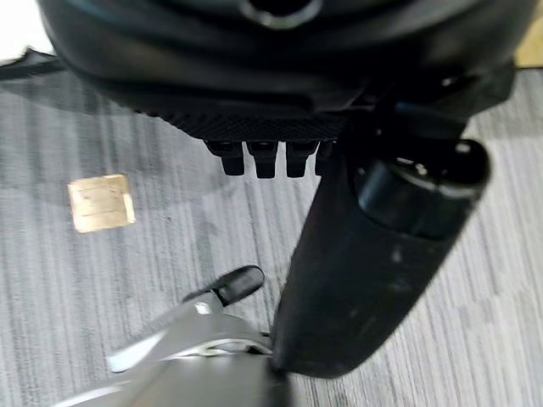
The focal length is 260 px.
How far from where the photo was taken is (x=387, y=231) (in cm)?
4.8

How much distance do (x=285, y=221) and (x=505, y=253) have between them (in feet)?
2.081

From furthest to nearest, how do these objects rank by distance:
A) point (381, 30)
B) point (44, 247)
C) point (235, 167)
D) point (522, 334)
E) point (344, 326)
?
1. point (522, 334)
2. point (44, 247)
3. point (235, 167)
4. point (344, 326)
5. point (381, 30)

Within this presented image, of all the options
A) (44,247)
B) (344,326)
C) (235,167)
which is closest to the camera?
(344,326)

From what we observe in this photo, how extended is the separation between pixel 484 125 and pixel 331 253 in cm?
96.1

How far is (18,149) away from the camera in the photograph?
1.839 ft

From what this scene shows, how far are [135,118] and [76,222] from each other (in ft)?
0.880

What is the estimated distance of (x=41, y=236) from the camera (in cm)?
55.7

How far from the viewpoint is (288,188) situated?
25.43 inches

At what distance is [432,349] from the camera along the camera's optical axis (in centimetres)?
66.3

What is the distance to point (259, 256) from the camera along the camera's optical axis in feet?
2.027

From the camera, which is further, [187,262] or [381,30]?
[187,262]

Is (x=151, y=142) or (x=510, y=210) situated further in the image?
(x=510, y=210)

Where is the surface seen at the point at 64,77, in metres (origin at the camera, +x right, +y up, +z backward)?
(-0.505, 0.312, -0.589)

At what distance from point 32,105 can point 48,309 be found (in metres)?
0.451

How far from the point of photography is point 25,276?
21.55 inches

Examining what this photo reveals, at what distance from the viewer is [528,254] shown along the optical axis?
742 mm

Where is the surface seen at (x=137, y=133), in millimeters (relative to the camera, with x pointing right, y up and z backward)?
(-341, 186, -604)

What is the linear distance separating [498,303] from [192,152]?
0.904 m

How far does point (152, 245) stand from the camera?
1.926 ft

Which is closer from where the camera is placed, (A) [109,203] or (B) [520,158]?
(A) [109,203]

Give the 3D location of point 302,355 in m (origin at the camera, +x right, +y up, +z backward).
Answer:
(0.005, -0.041, -0.075)
